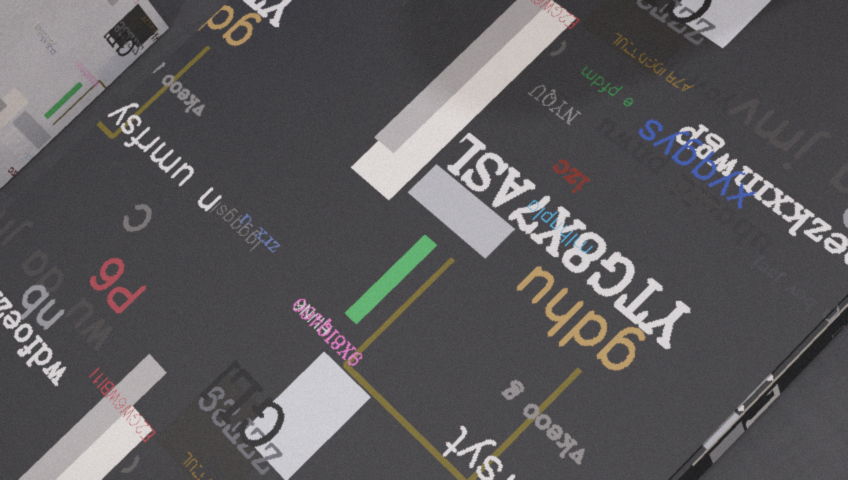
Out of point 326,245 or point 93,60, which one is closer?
point 326,245

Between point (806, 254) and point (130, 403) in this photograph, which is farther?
point (130, 403)

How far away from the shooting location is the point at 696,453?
293 millimetres

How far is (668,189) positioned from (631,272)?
0.020 meters

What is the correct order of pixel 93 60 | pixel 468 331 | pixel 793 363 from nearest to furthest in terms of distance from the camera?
1. pixel 793 363
2. pixel 468 331
3. pixel 93 60

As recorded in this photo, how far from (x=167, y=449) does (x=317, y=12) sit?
0.365 ft

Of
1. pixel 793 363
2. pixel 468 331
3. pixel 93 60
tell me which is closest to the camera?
pixel 793 363

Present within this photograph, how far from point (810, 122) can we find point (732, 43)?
0.026 m

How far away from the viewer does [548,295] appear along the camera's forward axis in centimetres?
31.7

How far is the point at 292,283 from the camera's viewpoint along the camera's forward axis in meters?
0.337

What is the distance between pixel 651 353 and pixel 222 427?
0.299 feet

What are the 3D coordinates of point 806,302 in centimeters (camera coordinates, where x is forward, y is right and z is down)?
(30.0, 7.4, 1.2)

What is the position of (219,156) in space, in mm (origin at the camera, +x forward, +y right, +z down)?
(359, -47, -19)

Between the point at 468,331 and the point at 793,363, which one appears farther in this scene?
the point at 468,331

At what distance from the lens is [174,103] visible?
371 mm

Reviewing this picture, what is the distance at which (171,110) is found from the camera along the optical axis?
0.370 m

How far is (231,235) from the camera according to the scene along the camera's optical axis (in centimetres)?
34.8

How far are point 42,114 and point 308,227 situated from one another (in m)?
0.084

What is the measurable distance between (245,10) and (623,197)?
112 mm

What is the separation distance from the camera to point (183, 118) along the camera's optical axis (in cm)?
36.8

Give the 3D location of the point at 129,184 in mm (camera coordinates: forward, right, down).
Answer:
(364, -69, -13)

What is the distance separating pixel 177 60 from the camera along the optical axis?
0.377m

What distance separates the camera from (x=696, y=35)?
33.5 cm
